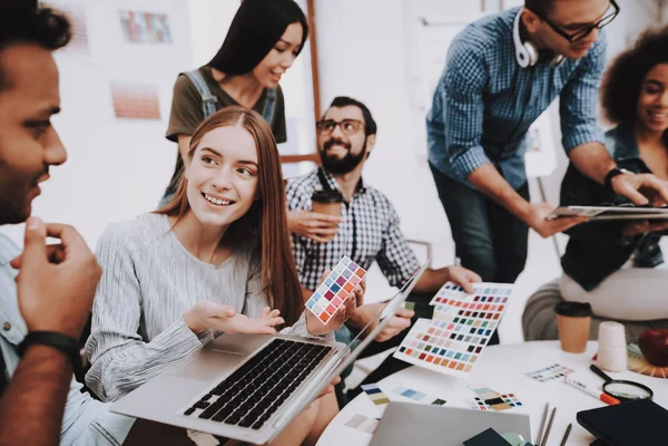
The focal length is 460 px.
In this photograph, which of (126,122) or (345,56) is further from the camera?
(345,56)

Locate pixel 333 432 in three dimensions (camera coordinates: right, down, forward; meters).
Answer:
(0.00, 0.38, 0.84)

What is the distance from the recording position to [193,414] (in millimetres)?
702

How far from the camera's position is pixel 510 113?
1.53m

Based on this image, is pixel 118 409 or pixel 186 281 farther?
pixel 186 281

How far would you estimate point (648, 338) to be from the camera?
1063 millimetres

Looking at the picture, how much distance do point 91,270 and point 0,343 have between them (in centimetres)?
14

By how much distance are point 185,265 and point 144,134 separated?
30 cm

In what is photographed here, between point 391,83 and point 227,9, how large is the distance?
65 cm

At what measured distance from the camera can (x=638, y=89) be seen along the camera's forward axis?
149cm

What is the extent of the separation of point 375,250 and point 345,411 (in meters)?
0.74

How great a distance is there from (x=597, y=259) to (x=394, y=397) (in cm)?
110

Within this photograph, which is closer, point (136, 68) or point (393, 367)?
point (136, 68)

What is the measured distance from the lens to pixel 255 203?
1.01m

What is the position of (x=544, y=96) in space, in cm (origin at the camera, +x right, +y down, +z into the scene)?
(71, -42, 154)

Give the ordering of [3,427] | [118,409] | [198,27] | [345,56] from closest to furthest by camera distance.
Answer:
[3,427] → [118,409] → [198,27] → [345,56]

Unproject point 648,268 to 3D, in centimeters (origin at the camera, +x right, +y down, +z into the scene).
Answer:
(110, 16, 160)

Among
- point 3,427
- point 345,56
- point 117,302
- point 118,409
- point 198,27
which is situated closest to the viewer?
point 3,427

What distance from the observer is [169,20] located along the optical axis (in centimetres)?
101

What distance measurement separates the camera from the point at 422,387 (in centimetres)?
100

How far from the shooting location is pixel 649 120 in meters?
1.49

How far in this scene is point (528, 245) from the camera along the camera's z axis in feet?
5.54

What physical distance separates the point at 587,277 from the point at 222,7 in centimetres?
150
